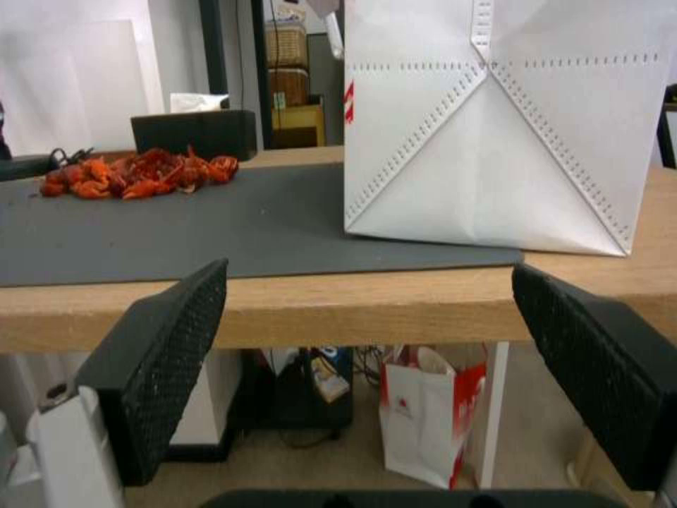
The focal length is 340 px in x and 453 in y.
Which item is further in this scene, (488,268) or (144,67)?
(144,67)

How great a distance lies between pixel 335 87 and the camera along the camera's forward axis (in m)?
2.72

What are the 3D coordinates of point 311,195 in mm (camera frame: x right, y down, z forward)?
(-34, -56, 422)

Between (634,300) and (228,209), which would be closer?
(634,300)

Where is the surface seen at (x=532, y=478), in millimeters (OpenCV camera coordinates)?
(588, 507, 1035)

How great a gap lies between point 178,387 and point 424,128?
8.45 inches

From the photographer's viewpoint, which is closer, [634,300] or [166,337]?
[166,337]

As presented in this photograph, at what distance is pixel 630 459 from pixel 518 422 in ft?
4.37

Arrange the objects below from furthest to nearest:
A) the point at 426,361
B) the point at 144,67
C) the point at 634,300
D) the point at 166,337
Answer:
the point at 426,361 → the point at 144,67 → the point at 634,300 → the point at 166,337

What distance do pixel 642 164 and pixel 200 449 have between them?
1.24 m

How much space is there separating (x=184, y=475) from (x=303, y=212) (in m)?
1.04

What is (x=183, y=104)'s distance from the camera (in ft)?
2.36

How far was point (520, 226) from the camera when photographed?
0.809ft

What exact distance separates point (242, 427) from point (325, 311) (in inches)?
44.20

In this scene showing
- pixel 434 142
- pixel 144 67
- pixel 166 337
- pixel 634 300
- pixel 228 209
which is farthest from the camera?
pixel 144 67

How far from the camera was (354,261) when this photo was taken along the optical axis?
0.25 metres

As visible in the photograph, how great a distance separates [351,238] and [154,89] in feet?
2.46

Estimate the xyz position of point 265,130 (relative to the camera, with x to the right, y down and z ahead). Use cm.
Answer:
(-30.5, -39.3, 141.4)

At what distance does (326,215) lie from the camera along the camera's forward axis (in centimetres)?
35.0

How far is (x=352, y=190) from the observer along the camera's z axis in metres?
0.27

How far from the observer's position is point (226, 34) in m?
1.02

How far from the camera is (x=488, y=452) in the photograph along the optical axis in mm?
964

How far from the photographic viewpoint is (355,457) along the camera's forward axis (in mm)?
1121
